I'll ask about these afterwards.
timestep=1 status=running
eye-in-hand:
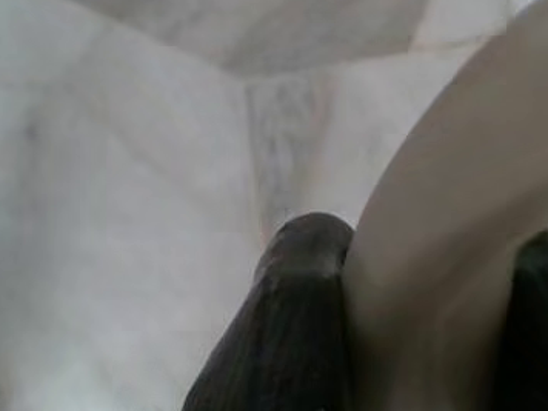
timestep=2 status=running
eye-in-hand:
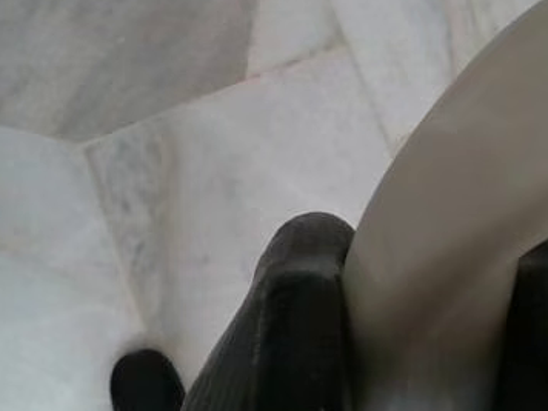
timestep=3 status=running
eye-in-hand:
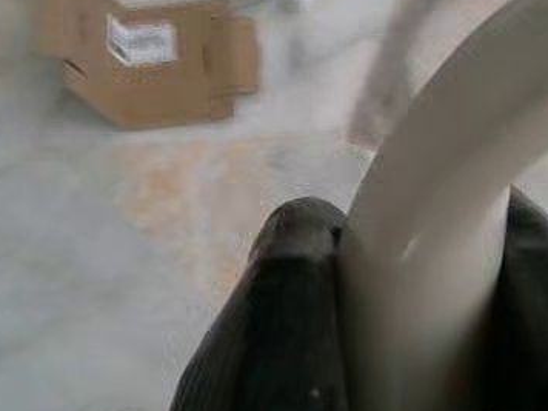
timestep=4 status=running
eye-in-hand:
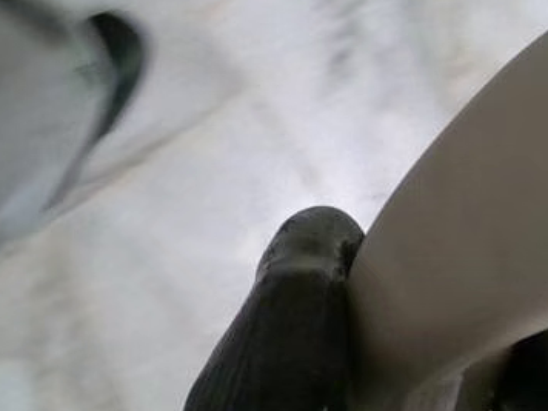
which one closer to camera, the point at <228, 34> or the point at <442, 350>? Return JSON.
{"result": "point at <442, 350>"}
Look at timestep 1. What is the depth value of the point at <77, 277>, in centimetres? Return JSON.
{"result_cm": 64.7}
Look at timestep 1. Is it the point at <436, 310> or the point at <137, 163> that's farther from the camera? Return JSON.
{"result": "point at <137, 163>"}
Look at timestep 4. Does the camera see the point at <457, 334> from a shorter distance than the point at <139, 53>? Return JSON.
{"result": true}
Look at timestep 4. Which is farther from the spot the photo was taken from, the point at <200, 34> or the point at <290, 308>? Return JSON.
{"result": "point at <200, 34>"}
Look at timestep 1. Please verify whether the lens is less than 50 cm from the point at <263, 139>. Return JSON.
{"result": false}
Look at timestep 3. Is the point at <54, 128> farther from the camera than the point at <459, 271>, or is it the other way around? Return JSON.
{"result": "point at <54, 128>"}
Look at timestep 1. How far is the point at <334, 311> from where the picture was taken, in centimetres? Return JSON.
{"result_cm": 6.1}
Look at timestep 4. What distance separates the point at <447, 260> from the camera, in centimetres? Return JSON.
{"result_cm": 6.2}
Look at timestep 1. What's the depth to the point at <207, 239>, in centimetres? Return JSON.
{"result_cm": 65.4}
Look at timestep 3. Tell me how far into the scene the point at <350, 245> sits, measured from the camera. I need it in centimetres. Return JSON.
{"result_cm": 6.9}
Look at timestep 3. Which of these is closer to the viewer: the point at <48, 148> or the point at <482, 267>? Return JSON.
{"result": "point at <482, 267>"}
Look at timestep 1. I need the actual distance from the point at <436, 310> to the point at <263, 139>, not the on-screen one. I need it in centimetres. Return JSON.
{"result_cm": 60.9}
